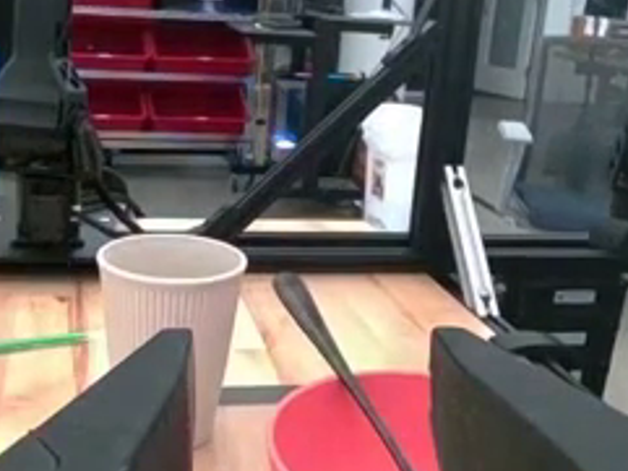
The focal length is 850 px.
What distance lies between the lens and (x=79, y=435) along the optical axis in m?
0.074

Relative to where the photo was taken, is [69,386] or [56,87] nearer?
[69,386]

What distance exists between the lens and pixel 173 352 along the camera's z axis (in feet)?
0.317

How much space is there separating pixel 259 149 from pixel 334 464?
394.6cm

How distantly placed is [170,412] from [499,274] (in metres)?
0.789

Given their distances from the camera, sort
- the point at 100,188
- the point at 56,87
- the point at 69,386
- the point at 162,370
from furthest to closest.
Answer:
the point at 100,188 > the point at 56,87 > the point at 69,386 > the point at 162,370

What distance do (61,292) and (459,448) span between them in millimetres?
643

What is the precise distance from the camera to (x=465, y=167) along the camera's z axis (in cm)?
82.0

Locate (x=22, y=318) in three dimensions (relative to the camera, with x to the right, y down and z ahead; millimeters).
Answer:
(-226, 64, 634)

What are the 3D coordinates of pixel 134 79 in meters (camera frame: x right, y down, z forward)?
(-0.896, -0.772, 4.107)

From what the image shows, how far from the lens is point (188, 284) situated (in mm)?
434

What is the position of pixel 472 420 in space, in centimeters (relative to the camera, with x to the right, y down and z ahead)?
(1.6, 2.0, 9.1)

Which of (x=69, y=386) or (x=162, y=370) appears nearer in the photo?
(x=162, y=370)

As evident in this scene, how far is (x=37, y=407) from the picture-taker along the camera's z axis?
51.0 cm

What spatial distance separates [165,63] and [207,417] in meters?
3.833

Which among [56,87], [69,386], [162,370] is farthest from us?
[56,87]

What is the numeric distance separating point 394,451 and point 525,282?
492mm

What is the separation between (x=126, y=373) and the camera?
89mm

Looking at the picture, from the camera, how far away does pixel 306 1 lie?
435.3 centimetres

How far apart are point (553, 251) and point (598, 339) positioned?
10.5cm

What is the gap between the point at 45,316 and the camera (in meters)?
0.644

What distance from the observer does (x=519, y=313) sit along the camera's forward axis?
0.861 meters
